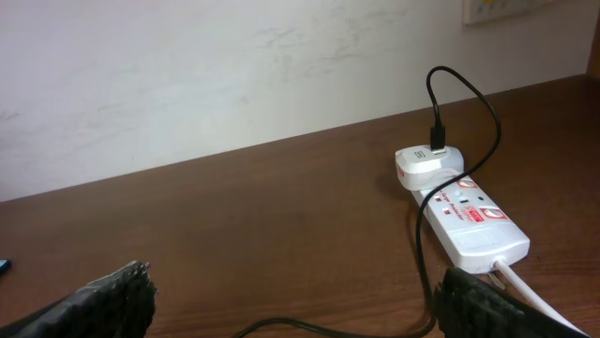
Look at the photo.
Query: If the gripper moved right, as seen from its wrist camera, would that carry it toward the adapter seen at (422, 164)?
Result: Yes.
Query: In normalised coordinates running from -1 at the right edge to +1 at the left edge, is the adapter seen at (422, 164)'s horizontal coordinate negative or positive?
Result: Negative.
